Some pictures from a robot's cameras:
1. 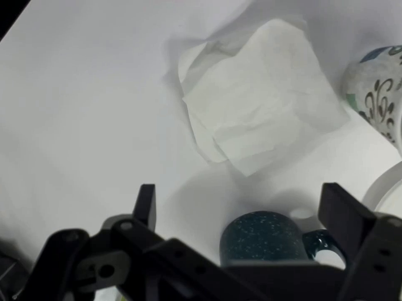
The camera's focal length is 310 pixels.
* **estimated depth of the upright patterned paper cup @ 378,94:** 22.8 centimeters.
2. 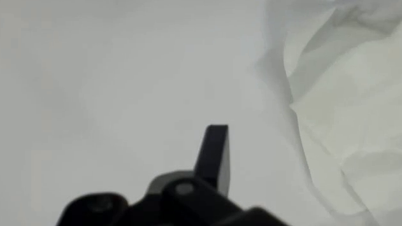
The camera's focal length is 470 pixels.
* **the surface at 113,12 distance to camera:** 25.6 centimeters.
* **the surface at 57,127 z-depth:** 29.0 centimeters.
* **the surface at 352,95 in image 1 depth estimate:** 27.6 centimeters.
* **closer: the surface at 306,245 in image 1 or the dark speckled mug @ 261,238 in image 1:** The dark speckled mug @ 261,238 in image 1.
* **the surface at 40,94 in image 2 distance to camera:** 28.4 centimeters.
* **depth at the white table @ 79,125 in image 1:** 30.8 centimeters.
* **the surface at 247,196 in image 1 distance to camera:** 34.2 centimeters.
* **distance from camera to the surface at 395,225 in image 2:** 26.3 centimeters.
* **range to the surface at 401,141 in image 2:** 24.4 centimeters.
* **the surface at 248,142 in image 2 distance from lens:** 26.6 centimeters.
